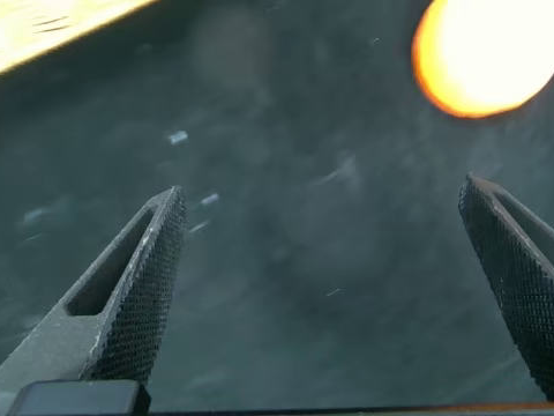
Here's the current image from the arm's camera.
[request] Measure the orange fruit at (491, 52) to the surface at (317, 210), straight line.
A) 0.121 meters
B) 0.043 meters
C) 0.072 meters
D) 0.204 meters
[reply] A) 0.121 meters
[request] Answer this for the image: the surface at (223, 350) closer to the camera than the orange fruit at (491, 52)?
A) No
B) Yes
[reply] A) No
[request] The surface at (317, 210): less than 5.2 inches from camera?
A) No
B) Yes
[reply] A) No
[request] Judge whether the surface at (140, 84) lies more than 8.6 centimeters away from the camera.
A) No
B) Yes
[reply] B) Yes
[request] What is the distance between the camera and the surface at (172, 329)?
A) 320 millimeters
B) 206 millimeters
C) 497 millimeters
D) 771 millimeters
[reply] B) 206 millimeters
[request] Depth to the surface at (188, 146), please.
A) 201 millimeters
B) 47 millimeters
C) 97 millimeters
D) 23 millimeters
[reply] A) 201 millimeters
